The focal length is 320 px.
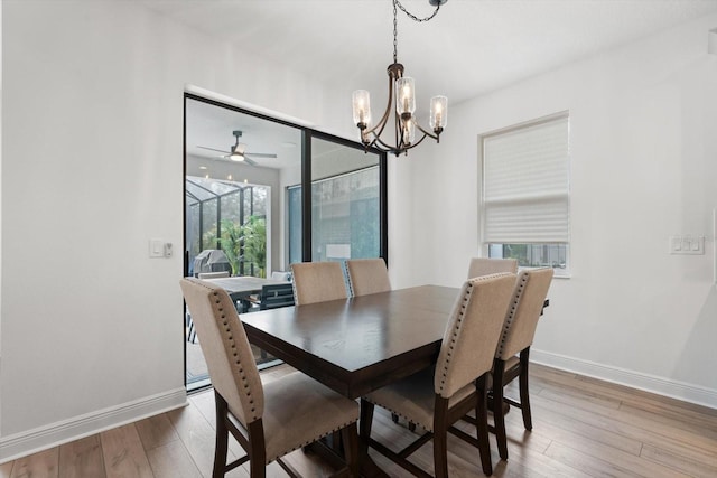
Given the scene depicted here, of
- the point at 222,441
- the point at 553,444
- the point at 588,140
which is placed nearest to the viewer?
the point at 222,441

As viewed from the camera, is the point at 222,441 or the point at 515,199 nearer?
the point at 222,441

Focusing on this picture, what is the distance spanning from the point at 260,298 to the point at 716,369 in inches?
137

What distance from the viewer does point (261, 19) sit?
88.3 inches

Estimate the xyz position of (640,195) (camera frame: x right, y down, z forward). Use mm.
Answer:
(2209, -343, 2508)

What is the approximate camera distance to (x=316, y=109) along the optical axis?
309cm

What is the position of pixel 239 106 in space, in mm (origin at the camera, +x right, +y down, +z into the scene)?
(-1001, -1109, 2684)

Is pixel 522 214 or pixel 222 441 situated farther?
pixel 522 214

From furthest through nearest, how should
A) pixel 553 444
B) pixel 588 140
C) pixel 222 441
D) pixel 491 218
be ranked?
1. pixel 491 218
2. pixel 588 140
3. pixel 553 444
4. pixel 222 441

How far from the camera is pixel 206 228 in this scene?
269 cm

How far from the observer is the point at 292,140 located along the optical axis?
127 inches

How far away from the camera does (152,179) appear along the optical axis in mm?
2160

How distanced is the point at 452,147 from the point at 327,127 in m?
1.50

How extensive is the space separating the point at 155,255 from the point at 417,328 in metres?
1.81

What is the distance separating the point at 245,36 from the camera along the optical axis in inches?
95.6

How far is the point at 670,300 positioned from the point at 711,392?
0.63 m

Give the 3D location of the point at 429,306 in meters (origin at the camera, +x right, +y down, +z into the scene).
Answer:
(0.44, 0.42, 1.99)

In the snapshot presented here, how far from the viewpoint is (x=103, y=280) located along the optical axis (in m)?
1.98

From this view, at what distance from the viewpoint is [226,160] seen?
9.67ft

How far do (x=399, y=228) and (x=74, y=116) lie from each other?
3037 millimetres

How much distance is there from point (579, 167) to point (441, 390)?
2565mm

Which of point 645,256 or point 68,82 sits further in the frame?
point 645,256

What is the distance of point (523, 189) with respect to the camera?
320 centimetres
